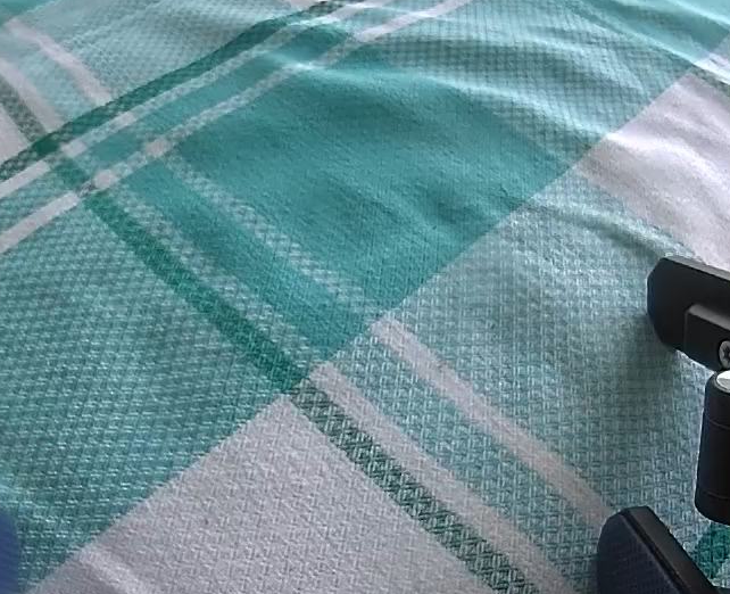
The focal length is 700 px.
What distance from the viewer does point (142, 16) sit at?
204mm

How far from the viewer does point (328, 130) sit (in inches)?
6.80

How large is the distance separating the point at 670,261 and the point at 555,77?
0.083 m

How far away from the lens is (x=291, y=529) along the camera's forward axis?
111 mm

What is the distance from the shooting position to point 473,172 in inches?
6.56

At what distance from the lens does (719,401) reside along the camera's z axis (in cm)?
8.4

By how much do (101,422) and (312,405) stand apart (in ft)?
0.127

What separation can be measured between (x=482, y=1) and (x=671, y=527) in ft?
0.583

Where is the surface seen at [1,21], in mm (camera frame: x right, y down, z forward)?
(-122, -96, 205)

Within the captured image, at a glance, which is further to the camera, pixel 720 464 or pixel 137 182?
pixel 137 182

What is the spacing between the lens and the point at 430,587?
107 mm

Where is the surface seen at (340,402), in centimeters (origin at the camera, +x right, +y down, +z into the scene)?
(-0.4, 1.9, 12.7)

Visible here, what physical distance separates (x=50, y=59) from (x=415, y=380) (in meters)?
0.147

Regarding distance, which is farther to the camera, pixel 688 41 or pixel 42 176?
pixel 688 41

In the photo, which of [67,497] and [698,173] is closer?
[67,497]

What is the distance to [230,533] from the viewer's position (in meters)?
0.110

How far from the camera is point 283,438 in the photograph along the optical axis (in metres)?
0.122

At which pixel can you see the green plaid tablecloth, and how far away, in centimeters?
(263, 106), 17.7 centimeters
